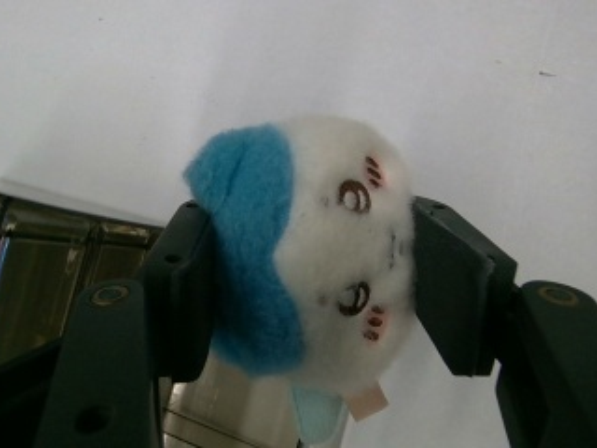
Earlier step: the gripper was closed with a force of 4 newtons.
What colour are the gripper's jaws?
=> black
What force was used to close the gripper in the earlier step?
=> 4 newtons
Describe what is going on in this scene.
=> A two-jawed gripper has a soft blue and white plush toy with a stitched face between its jaws. Beneath it is a plain white surface, and part of a see-through container shows at the lower left.
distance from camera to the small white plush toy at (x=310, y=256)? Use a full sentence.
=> By my estimate, the small white plush toy at (x=310, y=256) is 7.2 cm from the camera.
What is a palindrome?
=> A palindrome is a word or phrase that reads the same forwards and backwards, such as "level".
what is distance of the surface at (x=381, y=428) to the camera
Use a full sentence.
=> The distance between the camera and the surface at (x=381, y=428) comes out to 16.8 cm.
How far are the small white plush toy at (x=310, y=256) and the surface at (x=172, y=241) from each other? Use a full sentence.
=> The surface at (x=172, y=241) lies at a distance from the small white plush toy at (x=310, y=256) of about 2.5 cm.
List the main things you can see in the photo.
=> plush toy, gripper jaws, clear container, white surface
